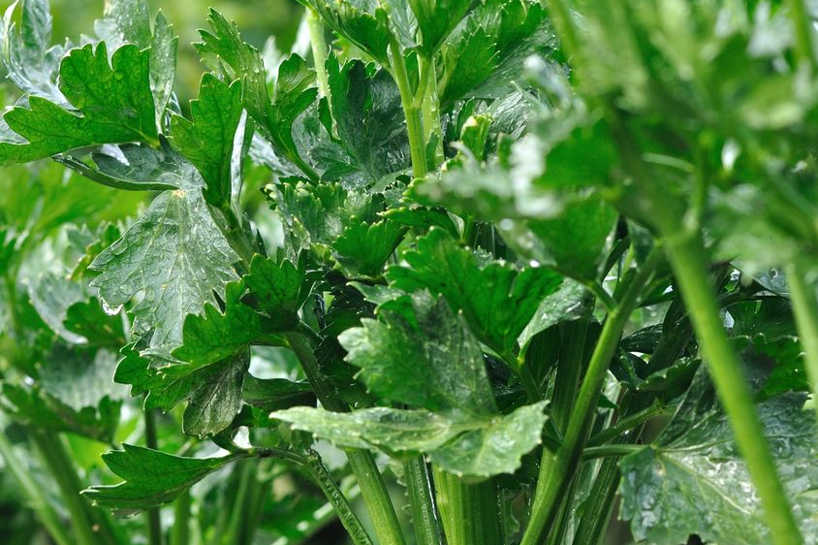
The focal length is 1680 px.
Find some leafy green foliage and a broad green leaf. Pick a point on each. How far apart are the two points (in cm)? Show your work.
Leafy green foliage: at (721, 478), depth ~ 74.6 cm
Broad green leaf: at (431, 436), depth ~ 73.3 cm
Gap in the image plane ~ 13.0 cm
Depth gap = 74.6 - 73.3 = 1.3 cm
Total distance = sqrt(gap in the image plane**2 + depth gap**2) = sqrt(13.0**2 + 1.3**2) = 13.1 cm
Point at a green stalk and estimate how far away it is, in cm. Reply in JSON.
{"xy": [715, 356], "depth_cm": 64.8}
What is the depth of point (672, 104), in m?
0.629
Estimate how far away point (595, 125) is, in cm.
64.8
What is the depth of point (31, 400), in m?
0.997
